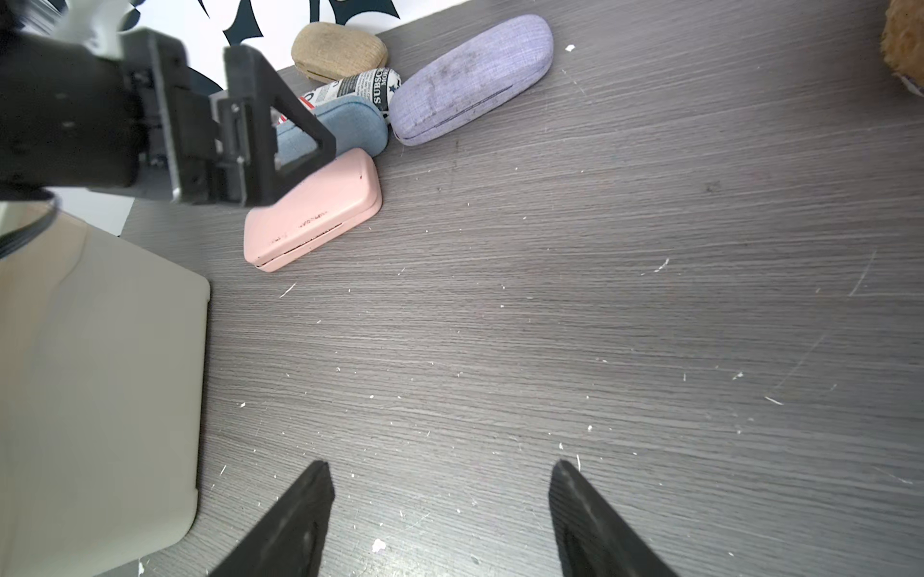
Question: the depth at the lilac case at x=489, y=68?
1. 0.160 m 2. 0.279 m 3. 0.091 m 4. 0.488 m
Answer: 2. 0.279 m

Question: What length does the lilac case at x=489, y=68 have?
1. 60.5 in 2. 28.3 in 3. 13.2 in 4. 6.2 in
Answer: 4. 6.2 in

